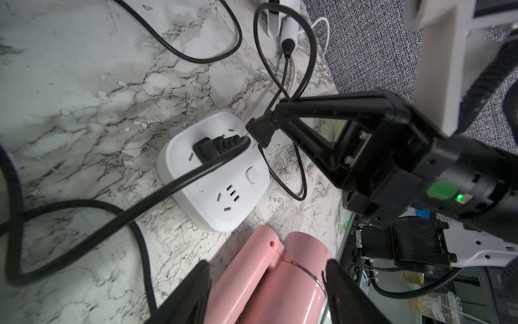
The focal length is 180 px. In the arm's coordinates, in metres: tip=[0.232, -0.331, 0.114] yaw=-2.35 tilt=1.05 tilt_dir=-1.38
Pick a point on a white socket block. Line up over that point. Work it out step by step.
White socket block: pixel (218, 200)
Going straight down, the gripper lands at: (264, 267)
Gap right in the picture ≈ 0.011 m (measured parallel to the ground, though from here the point appears left of the landing spot)
Gap up in the picture ≈ 0.042 m
Picture right, in the arm's axes = (cos(yaw), sin(yaw)) = (cos(-2.35), sin(-2.35)) = (-0.703, -0.711)
Picture up, in the arm's axes = (-sin(yaw), cos(yaw)) = (0.711, -0.703)
Move = gap right * picture right + gap up * picture up = 0.011 * (-0.703, -0.711) + 0.042 * (0.711, -0.703) = (0.022, -0.037) m
Target = tip + move = (0.232, -0.331) + (0.022, -0.037) = (0.254, -0.368) m
Distance to move = sqrt(0.022^2 + (-0.037)^2) = 0.043 m
Lined up to begin with (within 0.02 m)? 0.043 >= 0.02, so no
